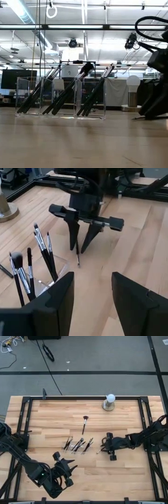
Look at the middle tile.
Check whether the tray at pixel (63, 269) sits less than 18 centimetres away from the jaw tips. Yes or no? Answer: No
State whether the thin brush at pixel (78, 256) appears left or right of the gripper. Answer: left
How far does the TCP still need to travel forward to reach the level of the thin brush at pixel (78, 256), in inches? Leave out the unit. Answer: 10
